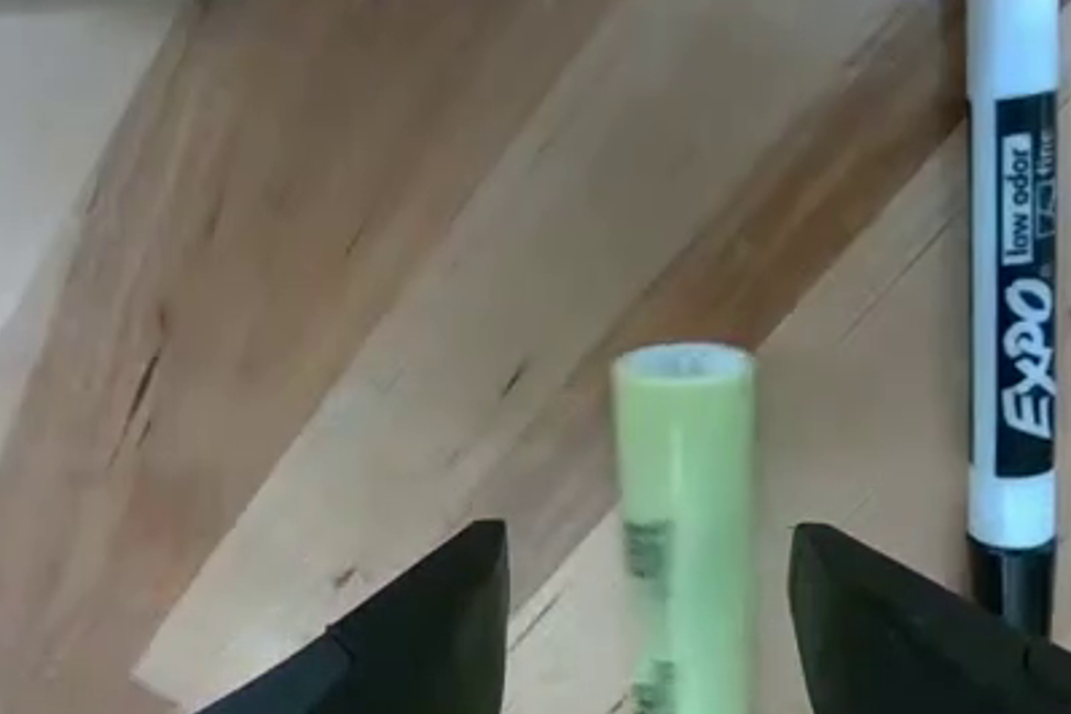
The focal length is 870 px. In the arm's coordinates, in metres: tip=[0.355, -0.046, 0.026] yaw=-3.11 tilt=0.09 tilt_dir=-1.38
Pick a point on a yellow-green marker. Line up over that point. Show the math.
Yellow-green marker: pixel (685, 597)
Spot straight below the gripper: (662, 545)
Offset right in the image ≈ 0.004 m
Offset up in the image ≈ -0.007 m
Image right, in the arm's axes = (cos(yaw), sin(yaw)) = (cos(-3.11), sin(-3.11)) = (-1.000, -0.032)
Image up, in the arm's axes = (-sin(yaw), cos(yaw)) = (0.032, -1.000)
Move = offset right × image right + offset up × image up = 0.004 × (-1.000, -0.032) + (-0.007) × (0.032, -1.000) = (-0.004, 0.007) m
Goal = tip + move = (0.355, -0.046) + (-0.004, 0.007) = (0.351, -0.039) m
Length of the move = √((-0.004)² + 0.007²) = 0.008 m
Lined up already (within 0.02 m)? 0.008 < 0.02, so yes
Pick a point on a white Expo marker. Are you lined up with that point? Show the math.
White Expo marker: pixel (1010, 248)
Spot straight below the gripper: (662, 545)
Offset right in the image ≈ 0.043 m
Offset up in the image ≈ 0.040 m
Image right, in the arm's axes = (cos(yaw), sin(yaw)) = (cos(-3.11), sin(-3.11)) = (-1.000, -0.032)
Image up, in the arm's axes = (-sin(yaw), cos(yaw)) = (0.032, -1.000)
Move = offset right × image right + offset up × image up = 0.043 × (-1.000, -0.032) + 0.040 × (0.032, -1.000) = (-0.042, -0.041) m
Goal = tip + move = (0.355, -0.046) + (-0.042, -0.041) = (0.313, -0.087) m
Length of the move = √((-0.042)² + (-0.041)²) = 0.059 m
Lined up (within 0.02 m)? 0.059 ≥ 0.02, so no
